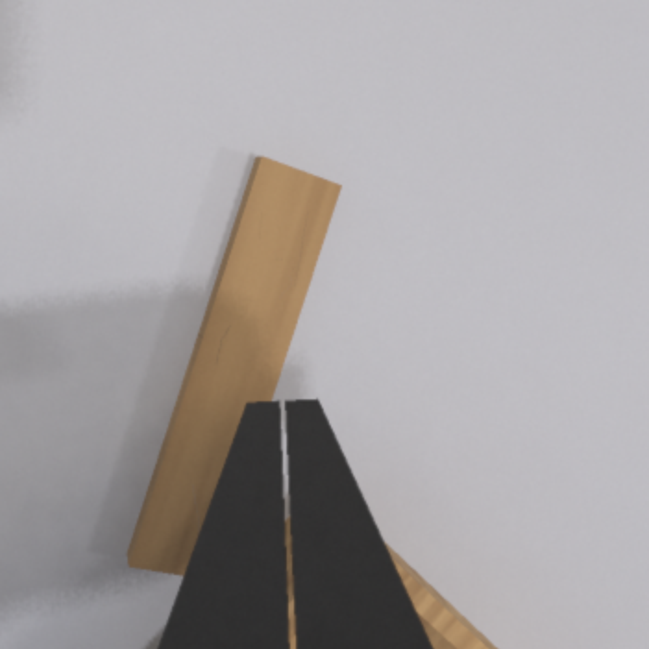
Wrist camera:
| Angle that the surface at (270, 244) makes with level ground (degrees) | 0 degrees |
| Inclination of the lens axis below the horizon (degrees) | 68 degrees |
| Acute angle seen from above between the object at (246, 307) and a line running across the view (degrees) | 71 degrees |
